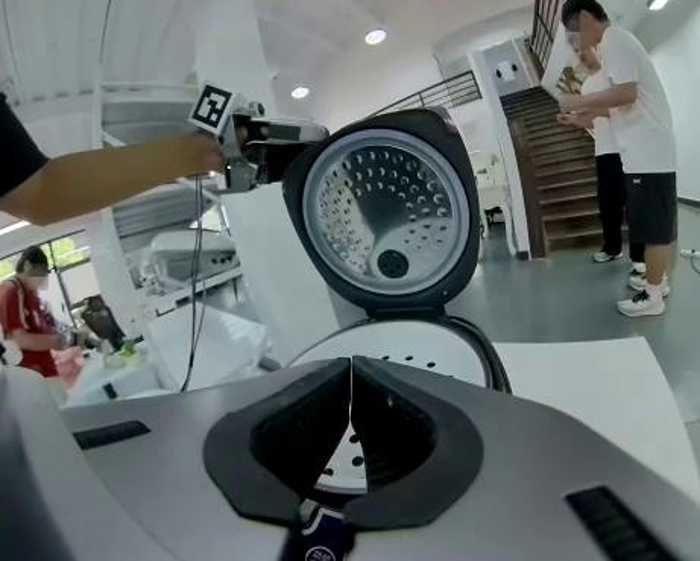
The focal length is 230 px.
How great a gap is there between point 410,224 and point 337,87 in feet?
26.411

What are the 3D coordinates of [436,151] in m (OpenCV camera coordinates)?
(0.101, -0.147, 0.229)

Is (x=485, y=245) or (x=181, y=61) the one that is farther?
(x=485, y=245)

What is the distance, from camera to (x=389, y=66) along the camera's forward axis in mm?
4846

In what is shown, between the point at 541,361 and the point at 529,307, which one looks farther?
the point at 529,307

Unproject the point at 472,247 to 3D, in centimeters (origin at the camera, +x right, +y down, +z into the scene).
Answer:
(15.4, -3.9, 26.4)

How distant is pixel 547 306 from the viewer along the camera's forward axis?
1.232 meters

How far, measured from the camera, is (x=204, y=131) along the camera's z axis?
0.806 ft

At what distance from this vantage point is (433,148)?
8.98 inches

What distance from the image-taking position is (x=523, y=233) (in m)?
1.830

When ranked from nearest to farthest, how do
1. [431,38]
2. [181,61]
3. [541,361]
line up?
[541,361], [181,61], [431,38]

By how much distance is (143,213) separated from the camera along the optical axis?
89.0cm

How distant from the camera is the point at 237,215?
80.8 cm

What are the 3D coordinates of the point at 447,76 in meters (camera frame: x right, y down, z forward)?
(2.712, -5.499, 4.530)

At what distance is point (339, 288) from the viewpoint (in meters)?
0.373

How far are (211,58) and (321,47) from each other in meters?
7.388

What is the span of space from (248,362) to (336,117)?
25.059 ft

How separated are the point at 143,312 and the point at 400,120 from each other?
95.9 centimetres

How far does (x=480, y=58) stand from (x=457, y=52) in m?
5.262

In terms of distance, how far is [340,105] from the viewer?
5.975 m

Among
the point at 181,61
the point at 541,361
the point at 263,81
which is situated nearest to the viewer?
the point at 541,361

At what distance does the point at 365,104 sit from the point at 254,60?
21.968 ft

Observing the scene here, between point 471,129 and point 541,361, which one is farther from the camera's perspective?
point 471,129
